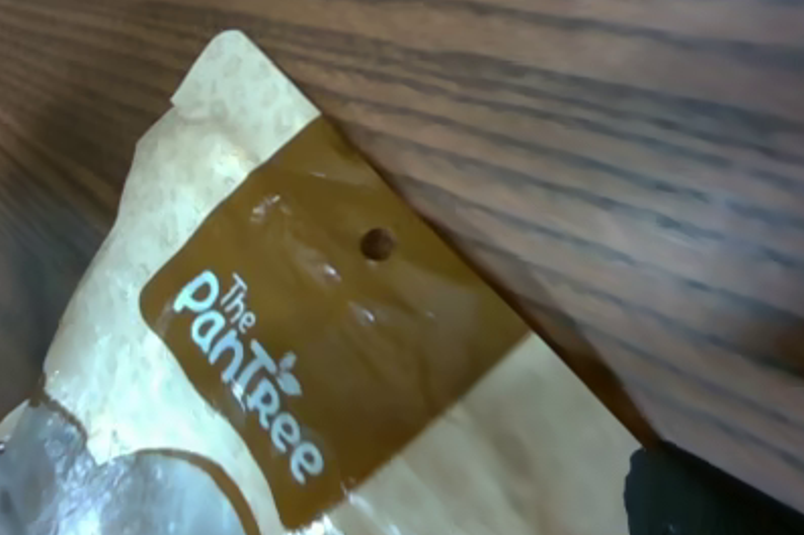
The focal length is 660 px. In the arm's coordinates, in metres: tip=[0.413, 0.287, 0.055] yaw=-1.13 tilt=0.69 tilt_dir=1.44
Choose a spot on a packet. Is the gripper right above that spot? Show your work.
Packet: pixel (308, 428)
Spot straight below the gripper: (457, 380)
Gap right in the image ≈ -0.031 m
Gap up in the image ≈ -0.013 m
Image right, in the arm's axes = (cos(yaw), sin(yaw)) = (cos(-1.13), sin(-1.13)) = (0.427, -0.904)
Image up, in the arm's axes = (-sin(yaw), cos(yaw)) = (0.904, 0.427)
Move = gap right × image right + gap up × image up = -0.031 × (0.427, -0.904) + (-0.013) × (0.904, 0.427) = (-0.025, 0.022) m
Target = tip + move = (0.413, 0.287) + (-0.025, 0.022) = (0.388, 0.309) m
Distance to move = √((-0.025)² + 0.022²) = 0.033 m
Lined up (within 0.02 m)? 0.033 ≥ 0.02, so no
